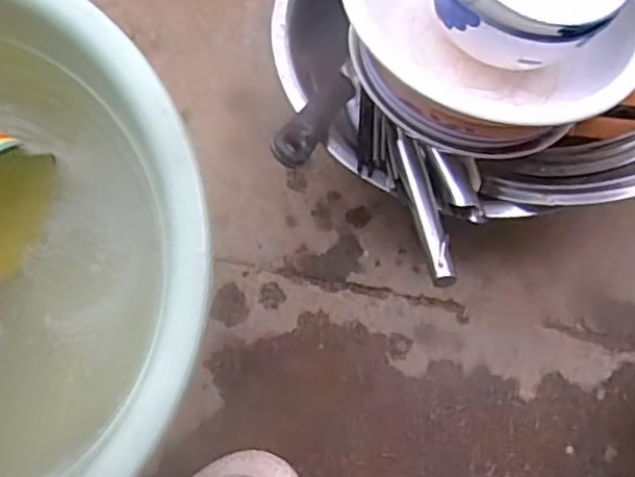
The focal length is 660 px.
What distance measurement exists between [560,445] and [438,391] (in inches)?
4.67

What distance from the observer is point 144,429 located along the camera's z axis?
1.370 feet

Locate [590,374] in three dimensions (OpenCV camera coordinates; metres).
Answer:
(0.246, 0.124, 0.614)

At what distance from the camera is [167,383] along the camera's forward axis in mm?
423

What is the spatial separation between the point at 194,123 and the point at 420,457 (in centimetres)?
38.4

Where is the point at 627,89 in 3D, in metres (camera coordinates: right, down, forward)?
(0.207, -0.099, 0.466)

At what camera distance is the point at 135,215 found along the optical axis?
0.544 metres

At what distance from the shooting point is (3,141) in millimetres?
504

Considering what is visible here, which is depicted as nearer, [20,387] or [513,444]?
[20,387]

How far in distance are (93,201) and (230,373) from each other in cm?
19.4

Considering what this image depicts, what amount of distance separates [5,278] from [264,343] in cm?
22.9

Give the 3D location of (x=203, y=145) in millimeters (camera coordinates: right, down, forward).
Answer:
(-113, -91, 651)

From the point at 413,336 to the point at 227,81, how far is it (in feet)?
1.043

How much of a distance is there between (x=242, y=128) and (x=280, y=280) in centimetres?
16.5

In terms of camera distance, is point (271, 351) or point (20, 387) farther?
point (271, 351)

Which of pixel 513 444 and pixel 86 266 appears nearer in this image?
pixel 86 266

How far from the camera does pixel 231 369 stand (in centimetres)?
59.6

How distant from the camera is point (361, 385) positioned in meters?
0.598

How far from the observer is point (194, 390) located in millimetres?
591

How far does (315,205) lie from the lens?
2.101 ft

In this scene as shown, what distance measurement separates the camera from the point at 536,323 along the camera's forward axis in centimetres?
62.1
